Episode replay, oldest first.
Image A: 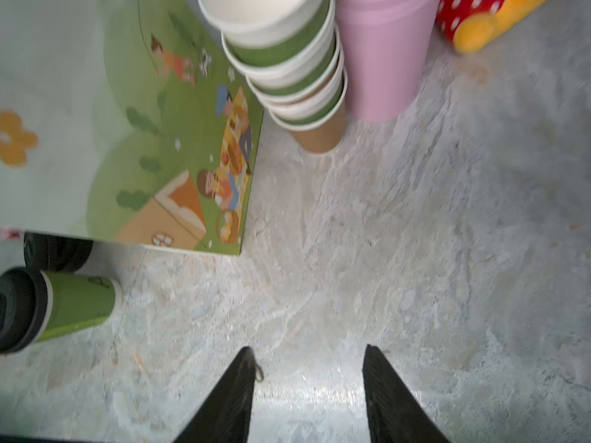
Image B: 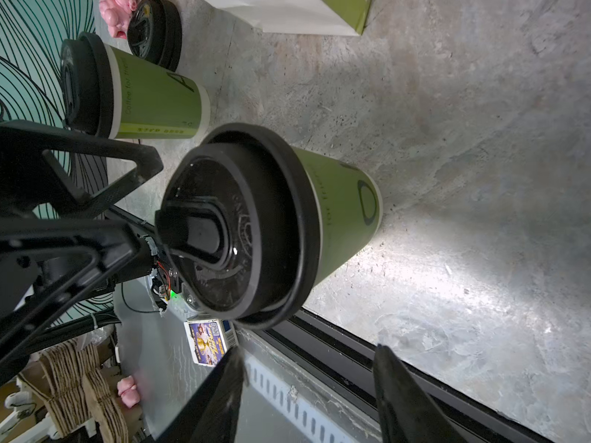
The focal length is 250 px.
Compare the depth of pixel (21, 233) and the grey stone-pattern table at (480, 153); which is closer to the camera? pixel (21, 233)
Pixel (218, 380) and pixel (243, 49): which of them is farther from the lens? pixel (243, 49)
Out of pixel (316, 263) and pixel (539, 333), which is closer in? pixel (316, 263)
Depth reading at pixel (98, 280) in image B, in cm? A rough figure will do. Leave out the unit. 11
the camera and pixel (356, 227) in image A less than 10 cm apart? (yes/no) No.
